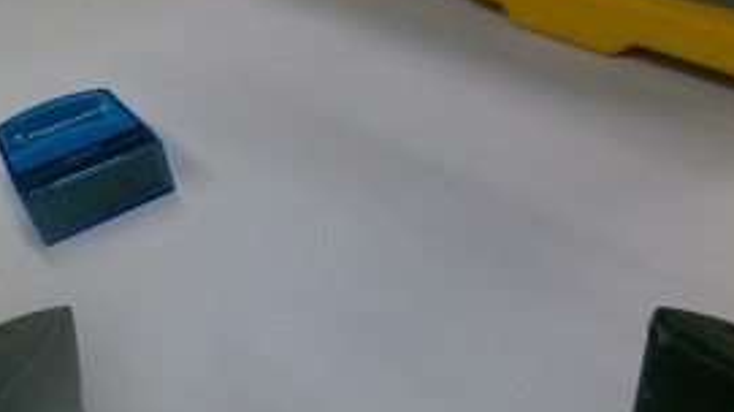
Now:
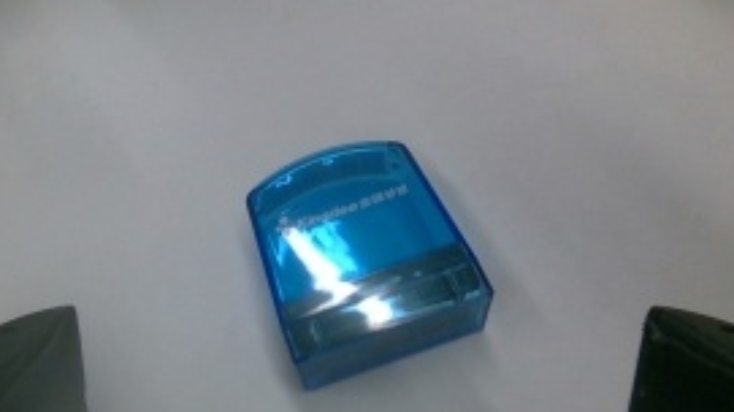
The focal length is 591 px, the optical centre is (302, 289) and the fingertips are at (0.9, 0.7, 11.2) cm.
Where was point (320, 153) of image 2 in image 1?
[48, 102]
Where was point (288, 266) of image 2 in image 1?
[19, 155]
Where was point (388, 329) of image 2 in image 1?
[91, 170]
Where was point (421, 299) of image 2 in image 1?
[112, 154]
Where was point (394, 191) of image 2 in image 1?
[99, 109]
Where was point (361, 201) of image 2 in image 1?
[75, 118]
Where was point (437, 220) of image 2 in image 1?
[127, 119]
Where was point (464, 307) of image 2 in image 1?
[146, 157]
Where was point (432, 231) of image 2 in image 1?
[122, 124]
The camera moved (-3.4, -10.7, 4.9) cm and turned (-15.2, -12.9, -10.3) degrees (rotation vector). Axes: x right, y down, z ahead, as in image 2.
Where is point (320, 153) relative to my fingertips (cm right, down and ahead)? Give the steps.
Same point in image 1: (48, 102)
Lens distortion: small
Corrected for the turn = (48, 102) rotated by (15.2, 12.9, 10.3) degrees = (224, -107)
Shift in y = -107 - 153 = -260 px
Pixels from centre = -107 - 289 = -396 px
Depth = (focal length * move down - pixels from centre * move ahead) / shift = (591 * (-10.7) - (-396) * 4.9) / (-260) = (-6323.7 - (-1940.4)) / (-260) = -4383.3 / (-260) = 16.9 cm
Right of the camera = (x - centre x) * depth / focal length = (320 - 302) * 16.9 / 591 = 0.5 cm
Down from the camera = (y - centre y) * depth / focal length = (153 - 289) * 16.9 / 591 = -3.9 cm
From the fingertips = (right, down, depth) - fingertips = (0.5, -3.9, 16.9) - (0.9, 0.7, 11.2) = (-0.4, -4.6, 5.7) cm
Between the fingers? no
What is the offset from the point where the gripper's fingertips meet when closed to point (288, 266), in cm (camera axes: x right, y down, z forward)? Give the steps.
Same point in image 1: (19, 155)
Lens distortion: small
Corrected for the turn = (19, 155) rotated by (15.2, 12.9, 10.3) degrees = (190, -47)
Shift in y = -47 - 266 = -313 px
Pixels from centre = -47 - 289 = -336 px
Depth = (focal length * move down - pixels from centre * move ahead) / shift = (591 * (-10.7) - (-336) * 4.9) / (-313) = (-6323.7 - (-1646.4)) / (-313) = -4677.3 / (-313) = 14.9 cm
Right of the camera = (x - centre x) * depth / focal length = (288 - 302) * 14.9 / 591 = -0.4 cm
Down from the camera = (y - centre y) * depth / focal length = (266 - 289) * 14.9 / 591 = -0.6 cm
From the fingertips = (right, down, depth) - fingertips = (-0.4, -0.6, 14.9) - (0.9, 0.7, 11.2) = (-1.3, -1.3, 3.7) cm
Between the fingers? no
